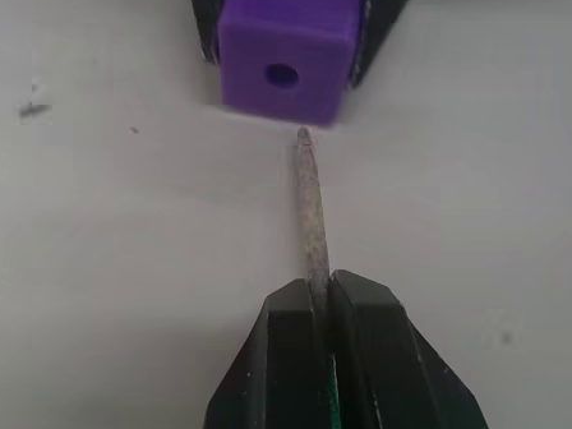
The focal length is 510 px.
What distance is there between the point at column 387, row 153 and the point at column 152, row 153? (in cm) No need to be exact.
5 centimetres

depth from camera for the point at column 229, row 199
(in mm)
113 millimetres

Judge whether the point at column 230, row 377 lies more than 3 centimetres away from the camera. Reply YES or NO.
YES

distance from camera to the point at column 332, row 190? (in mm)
115 millimetres

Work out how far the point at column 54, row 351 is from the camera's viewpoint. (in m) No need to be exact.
0.10 metres

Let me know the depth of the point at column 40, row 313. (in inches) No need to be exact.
4 inches

